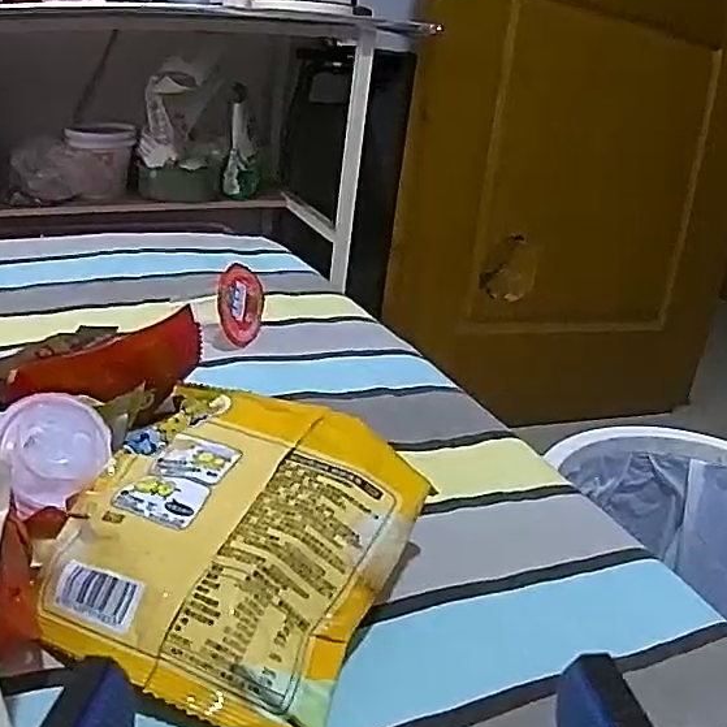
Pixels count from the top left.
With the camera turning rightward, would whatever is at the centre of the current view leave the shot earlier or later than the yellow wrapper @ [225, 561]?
Later.
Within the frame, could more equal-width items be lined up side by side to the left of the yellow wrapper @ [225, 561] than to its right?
No.
